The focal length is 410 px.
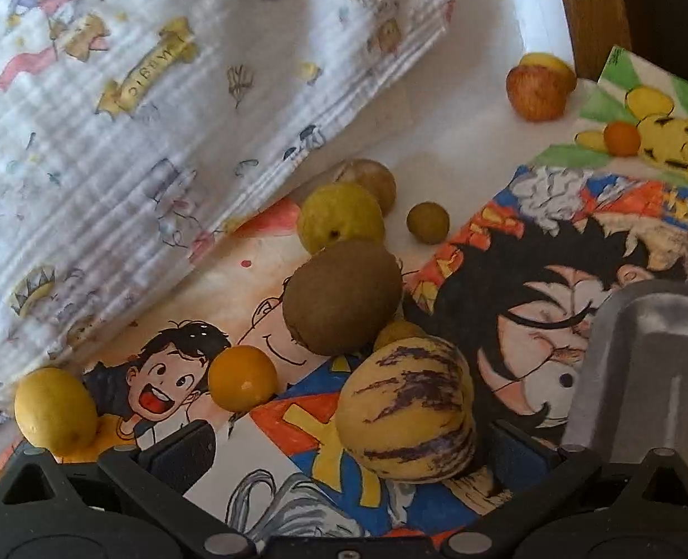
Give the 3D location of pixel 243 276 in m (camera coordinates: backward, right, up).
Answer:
(-0.294, -0.072, 0.003)

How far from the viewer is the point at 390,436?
0.123 metres

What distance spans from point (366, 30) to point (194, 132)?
15.0cm

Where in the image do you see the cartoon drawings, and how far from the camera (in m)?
(540, 295), 0.198 m

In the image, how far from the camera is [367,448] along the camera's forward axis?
0.416 feet

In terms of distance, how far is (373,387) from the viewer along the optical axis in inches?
5.22

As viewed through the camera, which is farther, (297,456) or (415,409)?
(297,456)

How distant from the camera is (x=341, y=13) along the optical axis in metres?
0.261

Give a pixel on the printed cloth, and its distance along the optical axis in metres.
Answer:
[66, 106], 0.177 metres

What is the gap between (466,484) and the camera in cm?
13.8

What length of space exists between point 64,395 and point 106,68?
0.190 meters

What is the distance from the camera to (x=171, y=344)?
0.875 ft

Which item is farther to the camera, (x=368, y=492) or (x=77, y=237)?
(x=77, y=237)

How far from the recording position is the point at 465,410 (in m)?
0.129

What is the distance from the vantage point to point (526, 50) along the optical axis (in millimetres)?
430

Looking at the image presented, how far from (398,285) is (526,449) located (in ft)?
0.374

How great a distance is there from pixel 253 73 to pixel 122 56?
90 mm

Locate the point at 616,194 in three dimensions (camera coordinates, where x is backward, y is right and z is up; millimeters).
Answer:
(-226, 176, 60)

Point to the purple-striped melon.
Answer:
(408, 419)

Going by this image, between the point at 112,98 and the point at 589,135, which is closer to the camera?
the point at 112,98
